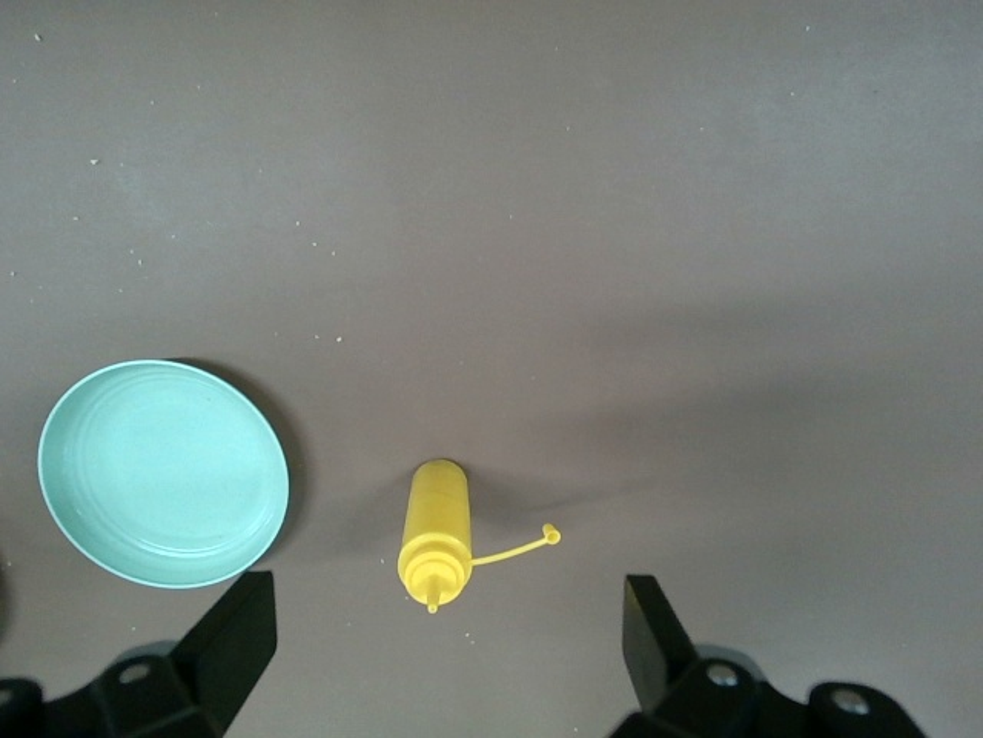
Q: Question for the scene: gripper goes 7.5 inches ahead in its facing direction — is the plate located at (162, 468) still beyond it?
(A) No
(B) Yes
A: (B) Yes
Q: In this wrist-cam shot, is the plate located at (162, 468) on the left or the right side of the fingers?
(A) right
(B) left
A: (B) left
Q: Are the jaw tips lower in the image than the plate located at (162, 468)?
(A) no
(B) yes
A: (B) yes
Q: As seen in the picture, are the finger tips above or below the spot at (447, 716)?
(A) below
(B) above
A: (B) above
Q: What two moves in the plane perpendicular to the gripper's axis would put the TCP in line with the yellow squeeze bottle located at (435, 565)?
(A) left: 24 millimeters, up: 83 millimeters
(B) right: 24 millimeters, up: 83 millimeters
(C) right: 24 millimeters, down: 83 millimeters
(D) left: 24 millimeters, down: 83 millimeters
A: (D) left: 24 millimeters, down: 83 millimeters
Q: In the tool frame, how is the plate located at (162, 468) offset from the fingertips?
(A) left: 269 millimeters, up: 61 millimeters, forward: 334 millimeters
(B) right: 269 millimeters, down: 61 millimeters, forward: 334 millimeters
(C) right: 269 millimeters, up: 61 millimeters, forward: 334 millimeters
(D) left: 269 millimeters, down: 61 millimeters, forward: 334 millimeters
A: (D) left: 269 millimeters, down: 61 millimeters, forward: 334 millimeters
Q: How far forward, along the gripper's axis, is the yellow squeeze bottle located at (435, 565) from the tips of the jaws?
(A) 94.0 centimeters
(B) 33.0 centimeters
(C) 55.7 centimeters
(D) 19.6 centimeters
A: (D) 19.6 centimeters
